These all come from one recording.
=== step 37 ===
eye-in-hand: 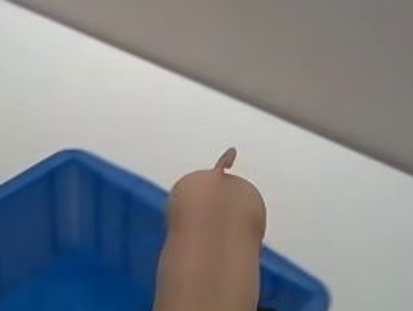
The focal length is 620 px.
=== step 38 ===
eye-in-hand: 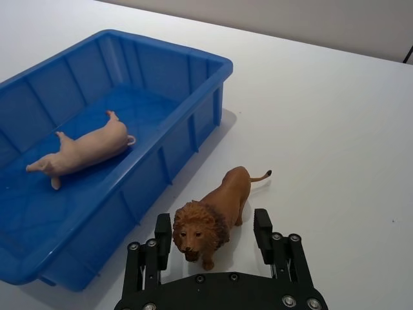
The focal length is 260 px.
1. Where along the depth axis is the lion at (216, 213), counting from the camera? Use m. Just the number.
0.152
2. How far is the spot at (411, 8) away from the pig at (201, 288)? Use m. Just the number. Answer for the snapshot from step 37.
0.366
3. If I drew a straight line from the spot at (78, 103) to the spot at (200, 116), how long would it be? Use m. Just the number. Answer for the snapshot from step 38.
0.160
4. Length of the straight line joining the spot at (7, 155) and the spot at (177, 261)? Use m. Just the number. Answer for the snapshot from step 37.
0.339
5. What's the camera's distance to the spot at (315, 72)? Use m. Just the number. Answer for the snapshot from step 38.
0.363
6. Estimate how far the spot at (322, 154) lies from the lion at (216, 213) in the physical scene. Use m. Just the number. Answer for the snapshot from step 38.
0.161
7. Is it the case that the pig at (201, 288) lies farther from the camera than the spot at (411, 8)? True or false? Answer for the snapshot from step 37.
False
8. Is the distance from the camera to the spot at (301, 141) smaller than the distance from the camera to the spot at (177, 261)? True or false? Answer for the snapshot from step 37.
False
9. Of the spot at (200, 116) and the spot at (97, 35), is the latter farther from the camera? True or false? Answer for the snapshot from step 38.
True
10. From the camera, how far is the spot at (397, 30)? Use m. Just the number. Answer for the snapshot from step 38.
0.360
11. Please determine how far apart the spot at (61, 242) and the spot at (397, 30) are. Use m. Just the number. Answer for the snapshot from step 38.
0.474
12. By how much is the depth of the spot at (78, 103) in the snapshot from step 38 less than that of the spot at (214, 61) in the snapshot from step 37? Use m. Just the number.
0.274
